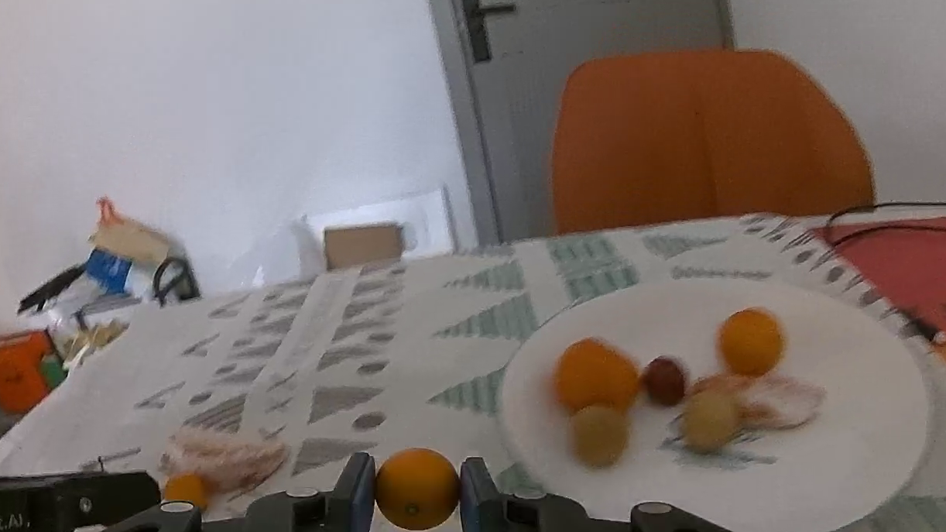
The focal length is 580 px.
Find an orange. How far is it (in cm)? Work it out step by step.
Position in the image: (415, 483)
Endpoints: (417, 448), (417, 530)
Apparent size = 530 - 448 = 82 px
Real size ≈ 1.8 cm
Distance = focal length · real size / apparent size = 580 · 1.8 / 82 = 12.7 cm
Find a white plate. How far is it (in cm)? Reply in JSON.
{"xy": [790, 487], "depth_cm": 20.0}
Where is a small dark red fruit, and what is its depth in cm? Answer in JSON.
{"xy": [665, 379], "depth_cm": 26.8}
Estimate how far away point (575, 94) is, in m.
0.708
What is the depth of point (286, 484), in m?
0.294
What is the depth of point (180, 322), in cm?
56.4
